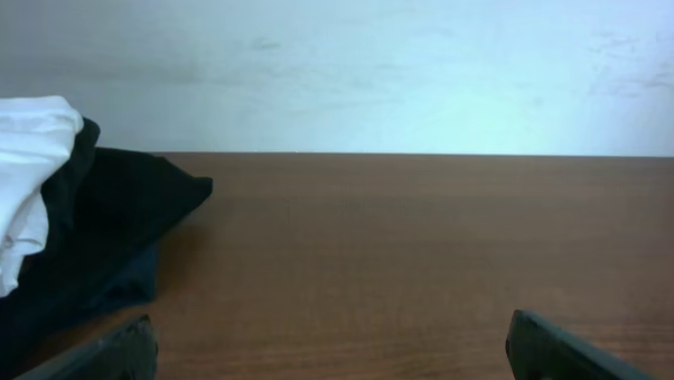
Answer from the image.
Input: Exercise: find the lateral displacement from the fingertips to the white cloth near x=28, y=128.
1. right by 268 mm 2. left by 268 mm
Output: 2.
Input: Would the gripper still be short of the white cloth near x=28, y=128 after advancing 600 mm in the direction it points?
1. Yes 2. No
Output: 2.
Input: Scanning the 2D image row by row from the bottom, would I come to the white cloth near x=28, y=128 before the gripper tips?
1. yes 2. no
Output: 2.
